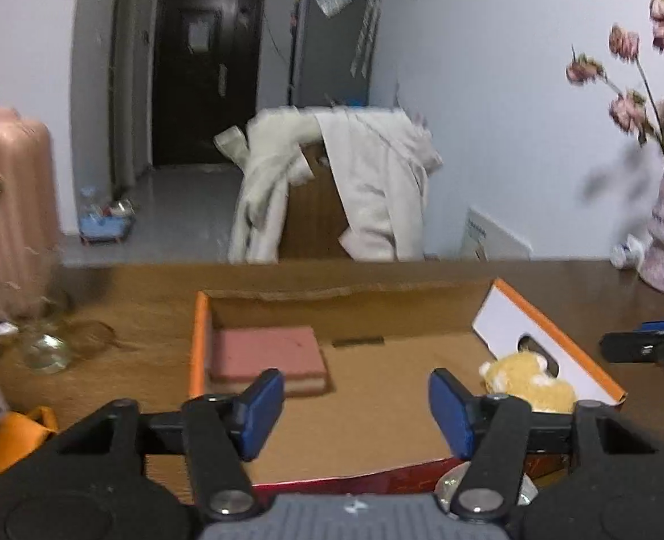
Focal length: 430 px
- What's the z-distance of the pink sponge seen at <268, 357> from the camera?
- About 37.9 cm
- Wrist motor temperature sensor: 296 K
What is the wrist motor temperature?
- The wrist motor temperature is 296 K.
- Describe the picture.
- A robot gripper faces an open cardboard box on a wooden table, holding a pink block and a small yellow plush toy, with a clothes-draped chair and a dark door in the background.
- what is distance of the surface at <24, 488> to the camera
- About 5.1 cm
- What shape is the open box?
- Rectangular
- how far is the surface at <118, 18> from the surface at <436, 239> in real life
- About 327.2 cm
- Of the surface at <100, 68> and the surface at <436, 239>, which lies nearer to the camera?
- The surface at <436, 239>
